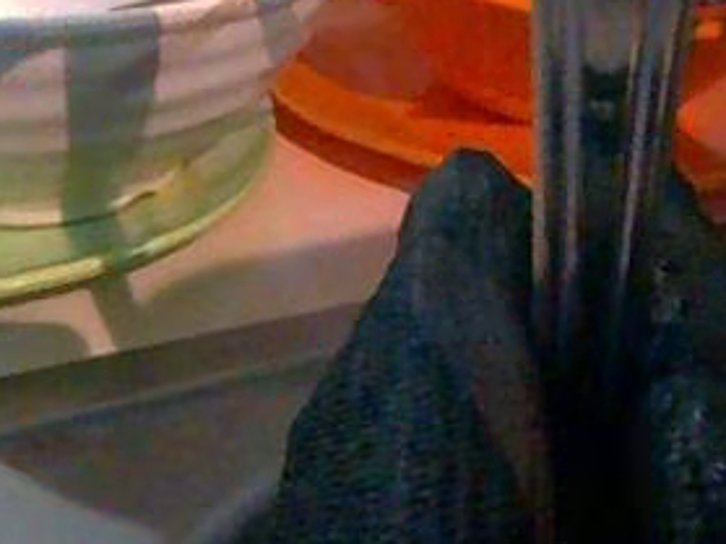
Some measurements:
Question: Tell me the distance from the viewpoint to the spot at 357,451.
Answer: Roughly 64 mm

Question: need distance the spot at 1,160 to the spot at 365,178
Answer: Roughly 110 mm

Question: How far into the scene is the spot at 365,178, counting from the camera?
Answer: Roughly 316 mm

Question: What's the camera's distance to the spot at 576,219?
Answer: Roughly 67 mm

Question: Less than 40 mm from the camera: is that where the spot at 563,298 is?
Answer: No

Question: Given 110 mm, is the spot at 571,245 nearer the camera than that?
Answer: Yes

